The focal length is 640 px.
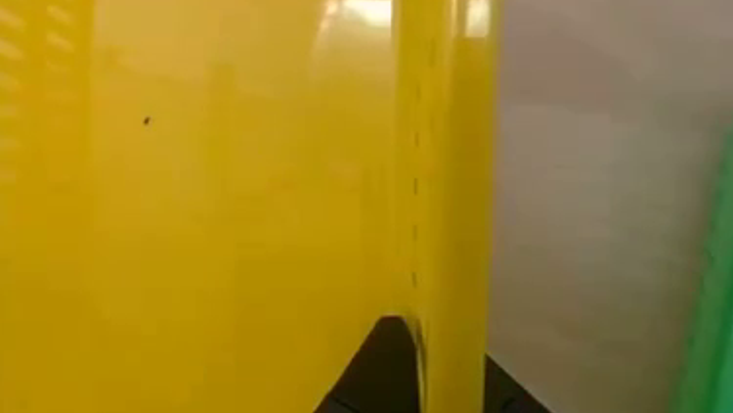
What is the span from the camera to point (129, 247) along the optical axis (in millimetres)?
161

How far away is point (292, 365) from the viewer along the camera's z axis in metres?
0.158

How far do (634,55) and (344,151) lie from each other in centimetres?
8.6

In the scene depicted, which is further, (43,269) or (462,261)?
(43,269)

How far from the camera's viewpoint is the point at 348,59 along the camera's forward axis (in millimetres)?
157

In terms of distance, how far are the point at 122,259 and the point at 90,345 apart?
2.5 cm

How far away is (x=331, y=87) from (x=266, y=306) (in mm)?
57

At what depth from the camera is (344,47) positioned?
0.157 m

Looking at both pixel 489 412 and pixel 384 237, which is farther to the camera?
pixel 384 237

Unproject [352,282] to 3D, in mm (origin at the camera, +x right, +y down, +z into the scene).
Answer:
(-4, 19, 157)

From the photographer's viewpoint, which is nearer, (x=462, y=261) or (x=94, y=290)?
(x=462, y=261)

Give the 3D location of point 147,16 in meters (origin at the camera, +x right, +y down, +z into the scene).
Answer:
(-0.056, -0.048, 0.161)

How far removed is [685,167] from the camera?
17.4cm

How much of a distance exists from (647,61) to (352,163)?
0.088 m

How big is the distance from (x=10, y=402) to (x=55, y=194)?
0.188 feet

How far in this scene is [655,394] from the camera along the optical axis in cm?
17.1

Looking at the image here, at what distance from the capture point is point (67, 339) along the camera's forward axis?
0.532ft

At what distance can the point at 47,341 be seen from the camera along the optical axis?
162 millimetres

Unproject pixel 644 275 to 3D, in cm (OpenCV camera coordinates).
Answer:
(7.5, 1.9, 17.4)

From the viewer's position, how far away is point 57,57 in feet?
0.532
